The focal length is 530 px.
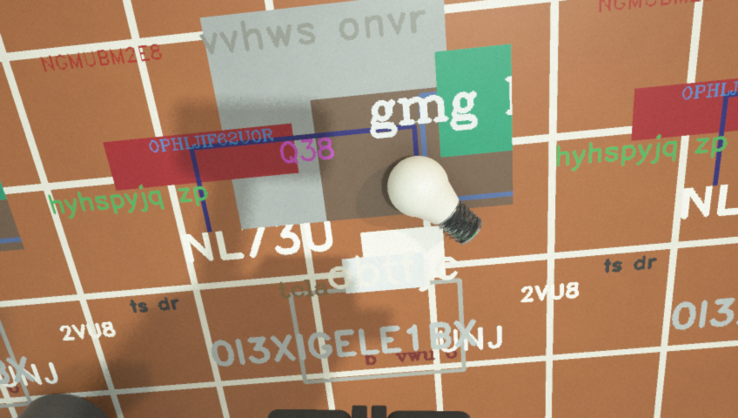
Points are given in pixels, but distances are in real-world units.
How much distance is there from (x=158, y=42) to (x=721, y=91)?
0.719 feet

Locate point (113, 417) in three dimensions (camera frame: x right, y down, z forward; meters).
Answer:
(-0.127, 0.104, 0.265)

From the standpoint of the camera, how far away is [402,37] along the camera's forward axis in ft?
0.662

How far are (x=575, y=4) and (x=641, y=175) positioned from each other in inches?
2.95

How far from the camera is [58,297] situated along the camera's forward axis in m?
0.242

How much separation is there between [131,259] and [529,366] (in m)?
0.189

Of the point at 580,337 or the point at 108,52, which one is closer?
the point at 108,52

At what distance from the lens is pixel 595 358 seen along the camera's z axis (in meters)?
0.250

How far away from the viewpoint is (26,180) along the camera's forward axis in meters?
0.223

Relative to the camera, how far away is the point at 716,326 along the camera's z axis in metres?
0.243

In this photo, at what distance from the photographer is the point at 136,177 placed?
0.728 ft

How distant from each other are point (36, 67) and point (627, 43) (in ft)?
0.748

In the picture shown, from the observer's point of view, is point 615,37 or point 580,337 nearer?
point 615,37

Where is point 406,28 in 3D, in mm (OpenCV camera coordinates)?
(14, -68, 201)

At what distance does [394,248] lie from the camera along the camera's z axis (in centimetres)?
23.2

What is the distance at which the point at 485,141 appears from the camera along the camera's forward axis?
0.215 meters
